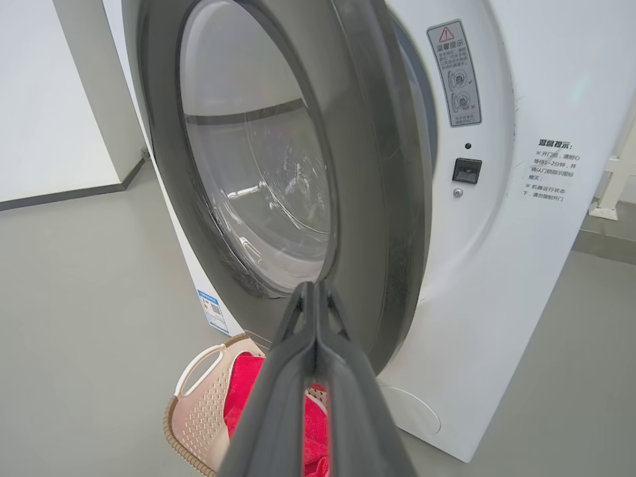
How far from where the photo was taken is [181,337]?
0.802 metres

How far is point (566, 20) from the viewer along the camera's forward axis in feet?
0.746

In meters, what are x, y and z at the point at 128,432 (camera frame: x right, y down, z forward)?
(-0.371, 0.380, 0.583)

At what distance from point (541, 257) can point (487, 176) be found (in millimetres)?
88

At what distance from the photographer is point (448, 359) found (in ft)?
1.350

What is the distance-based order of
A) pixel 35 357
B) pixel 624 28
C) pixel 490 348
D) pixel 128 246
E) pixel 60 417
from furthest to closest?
pixel 128 246 → pixel 35 357 → pixel 60 417 → pixel 490 348 → pixel 624 28

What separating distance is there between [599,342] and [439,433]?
1.470ft

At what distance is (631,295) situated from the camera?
0.782m

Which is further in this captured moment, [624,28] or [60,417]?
[60,417]

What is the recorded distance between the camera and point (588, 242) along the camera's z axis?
0.955m

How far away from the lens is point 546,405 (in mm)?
560

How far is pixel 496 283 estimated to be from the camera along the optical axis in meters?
0.336

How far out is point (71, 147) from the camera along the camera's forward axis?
1.460m

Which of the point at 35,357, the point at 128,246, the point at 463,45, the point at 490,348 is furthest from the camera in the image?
the point at 128,246

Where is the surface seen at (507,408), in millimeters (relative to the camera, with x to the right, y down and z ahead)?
(334, 300, 556)

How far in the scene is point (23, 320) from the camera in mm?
898

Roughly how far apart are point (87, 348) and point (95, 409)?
0.738ft

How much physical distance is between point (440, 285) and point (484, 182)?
129mm

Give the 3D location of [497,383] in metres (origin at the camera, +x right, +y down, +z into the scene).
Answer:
(0.217, 0.176, 0.384)

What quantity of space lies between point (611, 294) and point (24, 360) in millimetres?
1478

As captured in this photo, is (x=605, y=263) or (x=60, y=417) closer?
(x=60, y=417)

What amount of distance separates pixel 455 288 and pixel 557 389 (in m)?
0.418

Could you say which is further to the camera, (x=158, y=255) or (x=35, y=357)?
(x=158, y=255)
